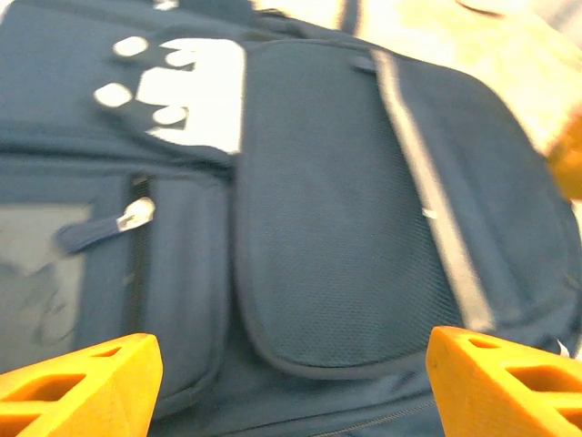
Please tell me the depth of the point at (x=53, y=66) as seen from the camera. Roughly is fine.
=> ~0.21 metres.
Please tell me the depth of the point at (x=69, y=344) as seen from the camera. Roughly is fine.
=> ~0.15 metres.
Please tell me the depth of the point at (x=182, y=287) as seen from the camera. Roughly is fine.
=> ~0.17 metres.
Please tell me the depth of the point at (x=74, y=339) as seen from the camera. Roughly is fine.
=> ~0.15 metres.
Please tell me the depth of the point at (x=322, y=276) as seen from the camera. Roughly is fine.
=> ~0.17 metres.
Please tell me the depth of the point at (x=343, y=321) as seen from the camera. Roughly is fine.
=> ~0.17 metres.
